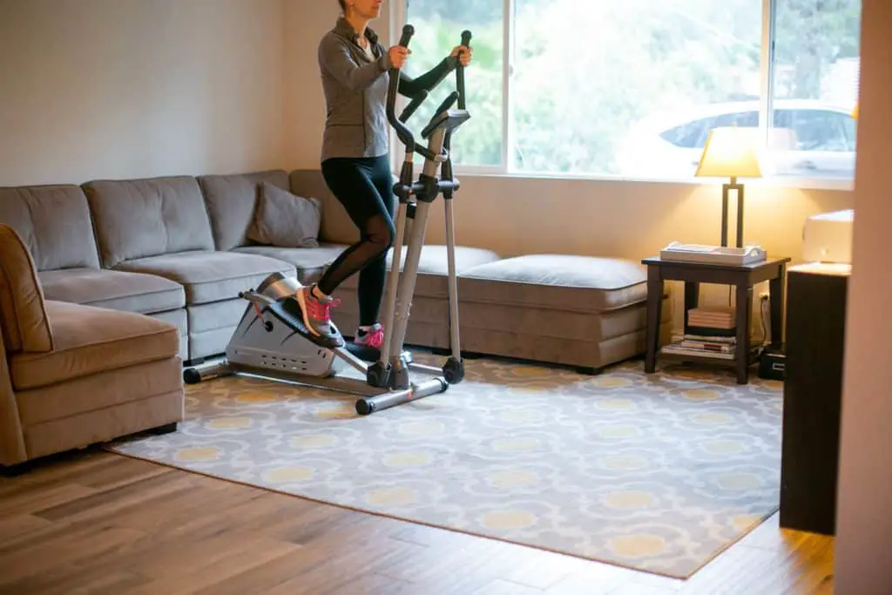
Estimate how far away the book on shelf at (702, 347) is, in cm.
546.9
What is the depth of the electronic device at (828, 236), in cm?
370.5
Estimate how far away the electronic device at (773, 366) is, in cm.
534.0
